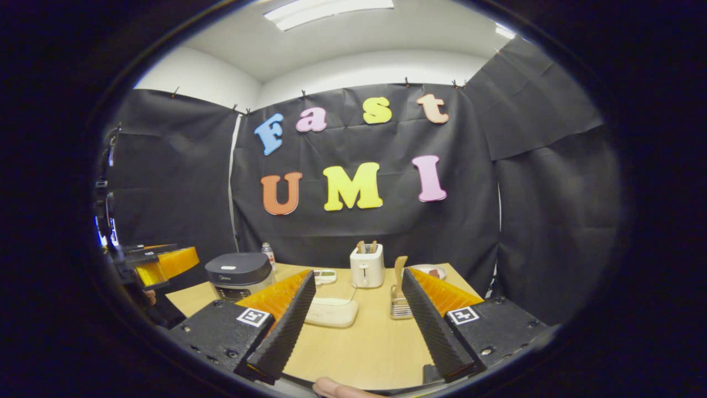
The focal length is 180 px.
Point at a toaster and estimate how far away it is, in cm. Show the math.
Pixel: (367, 266)
Edge pixels: (350, 266), (384, 264)
Size in pixels = √((384 - 350)² + (266 - 264)²) = 34 px
True size ≈ 13.8 cm
Depth = focal length · true size / size in pixels = 180 · 13.8 / 34 = 73.1 cm
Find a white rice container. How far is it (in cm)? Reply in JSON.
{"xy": [333, 311], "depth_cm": 43.4}
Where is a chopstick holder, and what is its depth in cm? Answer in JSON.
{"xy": [400, 308], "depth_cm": 43.5}
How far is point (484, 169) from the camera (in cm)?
88.4
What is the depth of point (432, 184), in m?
0.95
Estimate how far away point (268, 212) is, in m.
1.13
